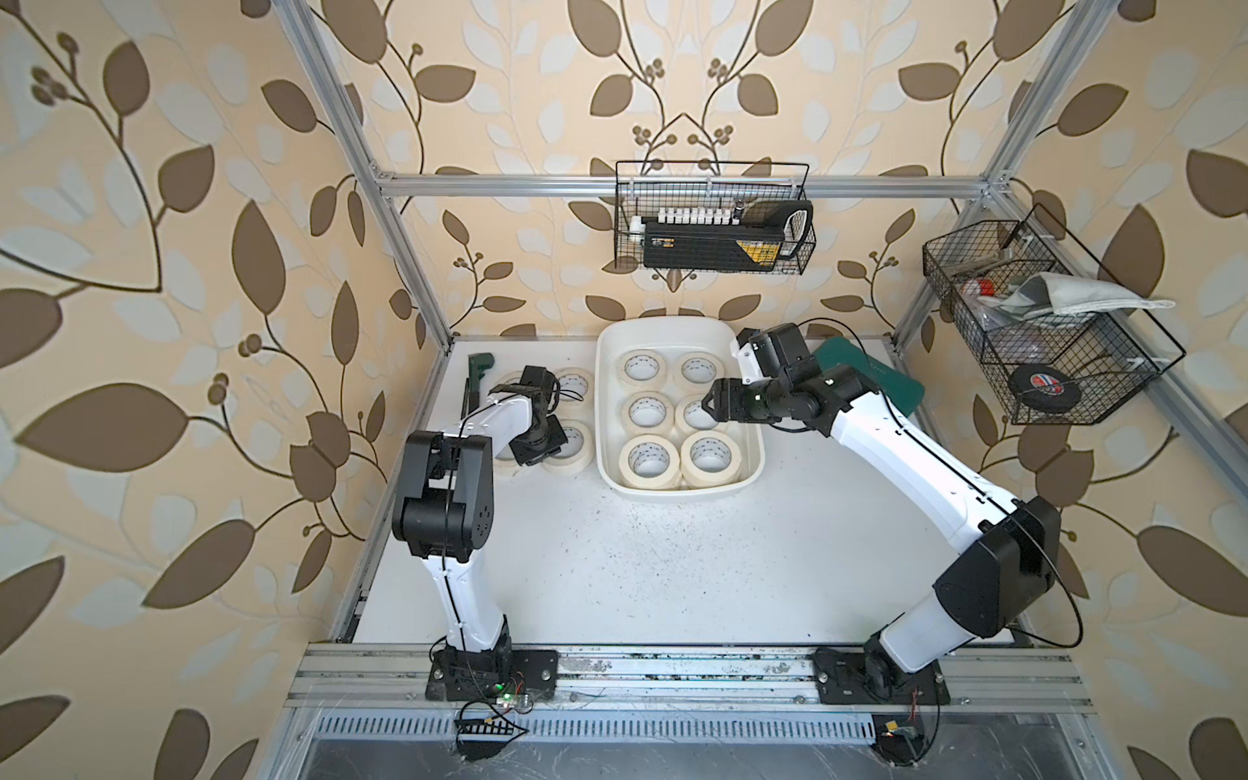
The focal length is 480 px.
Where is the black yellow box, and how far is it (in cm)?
(756, 239), 84.5 cm
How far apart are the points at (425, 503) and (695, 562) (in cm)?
52.2
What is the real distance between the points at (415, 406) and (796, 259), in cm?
92.7
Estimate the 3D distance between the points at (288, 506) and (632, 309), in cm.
79.1
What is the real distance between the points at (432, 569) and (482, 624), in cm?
12.6
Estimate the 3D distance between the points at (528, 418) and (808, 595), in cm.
57.4
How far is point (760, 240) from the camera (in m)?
0.844
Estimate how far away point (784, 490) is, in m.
0.973
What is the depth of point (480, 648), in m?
0.639
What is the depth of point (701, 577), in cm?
85.6
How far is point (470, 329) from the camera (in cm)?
125.9
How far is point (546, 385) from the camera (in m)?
0.848
